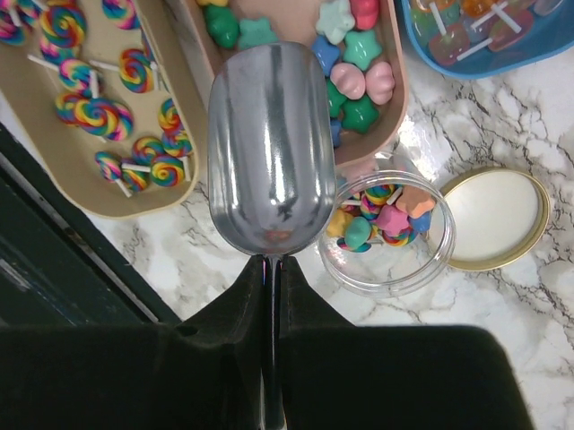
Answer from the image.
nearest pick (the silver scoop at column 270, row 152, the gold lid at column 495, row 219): the silver scoop
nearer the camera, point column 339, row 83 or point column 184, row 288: point column 339, row 83
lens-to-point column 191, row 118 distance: 213 mm
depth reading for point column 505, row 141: 240 mm
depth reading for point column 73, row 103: 229 mm
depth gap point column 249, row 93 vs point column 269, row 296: 22 mm
